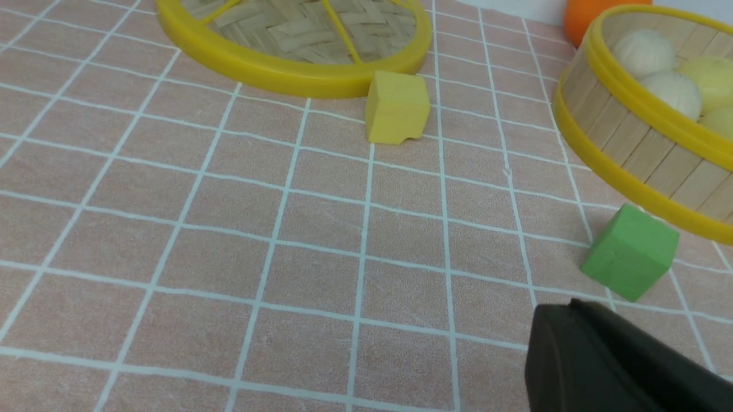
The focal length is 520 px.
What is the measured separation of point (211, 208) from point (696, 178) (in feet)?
0.992

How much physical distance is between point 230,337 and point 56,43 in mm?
250

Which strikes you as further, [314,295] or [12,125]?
[12,125]

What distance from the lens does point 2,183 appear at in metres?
0.260

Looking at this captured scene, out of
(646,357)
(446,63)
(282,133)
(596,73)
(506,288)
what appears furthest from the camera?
(446,63)

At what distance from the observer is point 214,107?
0.338 metres

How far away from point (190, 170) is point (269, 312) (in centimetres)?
10.3

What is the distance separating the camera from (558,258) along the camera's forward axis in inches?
12.24

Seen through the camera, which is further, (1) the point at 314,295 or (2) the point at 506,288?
(2) the point at 506,288

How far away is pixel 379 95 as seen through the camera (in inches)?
12.92

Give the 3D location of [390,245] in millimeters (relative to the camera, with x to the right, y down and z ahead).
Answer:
(12, 19, 289)

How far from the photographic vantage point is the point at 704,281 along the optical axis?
327 millimetres

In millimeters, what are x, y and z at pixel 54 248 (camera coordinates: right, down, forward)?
(-147, 17, 243)

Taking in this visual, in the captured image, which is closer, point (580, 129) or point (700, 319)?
point (700, 319)

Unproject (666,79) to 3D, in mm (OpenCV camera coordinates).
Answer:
(214, -96, 374)

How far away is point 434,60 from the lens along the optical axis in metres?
0.442

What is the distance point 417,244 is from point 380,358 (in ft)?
0.251

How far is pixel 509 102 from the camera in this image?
0.421 meters

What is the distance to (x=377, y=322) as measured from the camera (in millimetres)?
252

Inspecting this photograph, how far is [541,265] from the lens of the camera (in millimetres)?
304

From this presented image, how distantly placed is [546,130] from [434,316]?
0.213 metres

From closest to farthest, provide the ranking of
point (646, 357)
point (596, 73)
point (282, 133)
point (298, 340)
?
point (646, 357) < point (298, 340) < point (282, 133) < point (596, 73)

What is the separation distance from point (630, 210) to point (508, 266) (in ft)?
0.254
